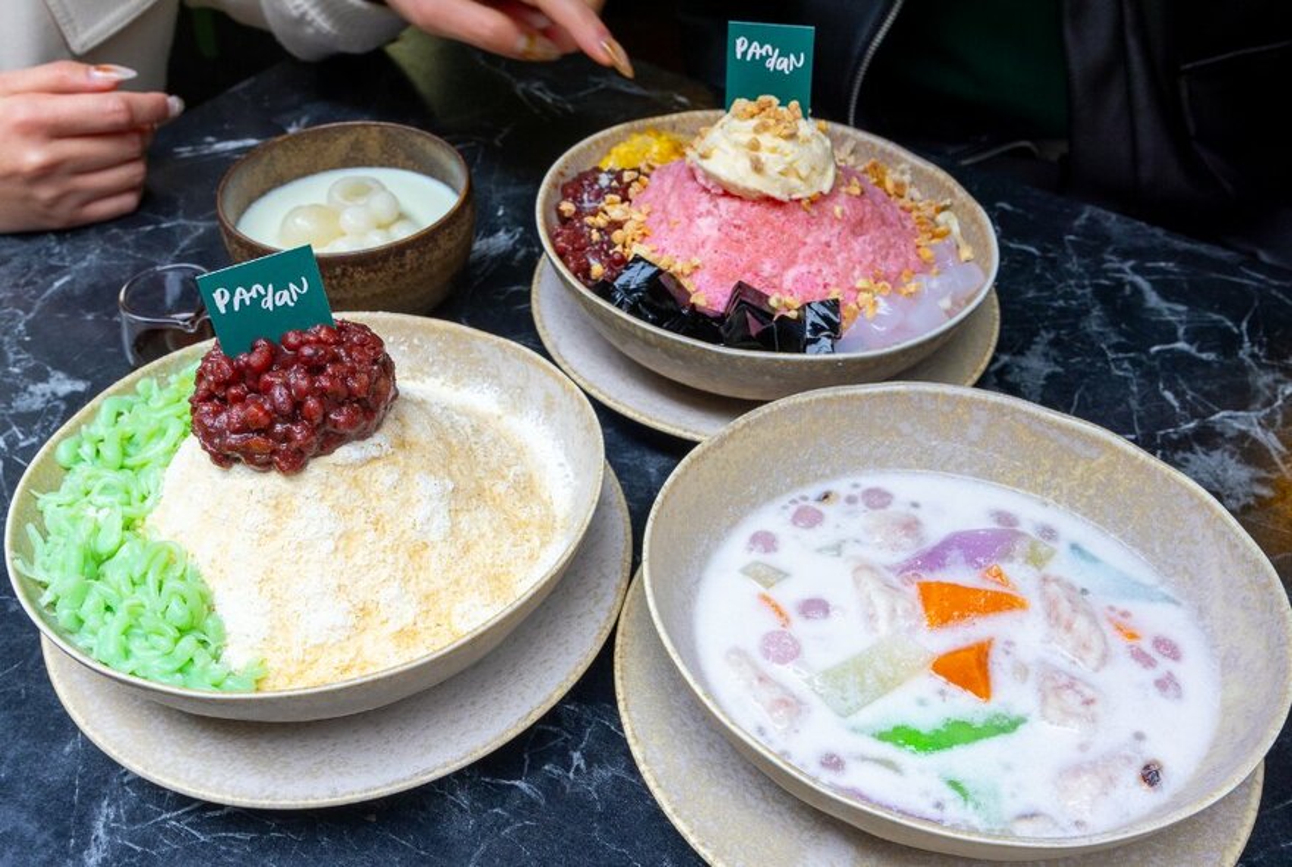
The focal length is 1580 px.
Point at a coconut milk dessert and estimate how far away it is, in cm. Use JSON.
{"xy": [956, 653], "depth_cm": 50.3}
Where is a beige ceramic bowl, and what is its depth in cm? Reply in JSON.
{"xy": [746, 362], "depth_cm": 59.3}
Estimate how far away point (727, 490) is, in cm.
53.8
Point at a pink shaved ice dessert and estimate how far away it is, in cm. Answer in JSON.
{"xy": [764, 238], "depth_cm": 66.3}
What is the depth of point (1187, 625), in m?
0.515
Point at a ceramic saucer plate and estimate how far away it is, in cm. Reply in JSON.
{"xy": [378, 732], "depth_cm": 50.4}
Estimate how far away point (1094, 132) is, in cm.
81.4
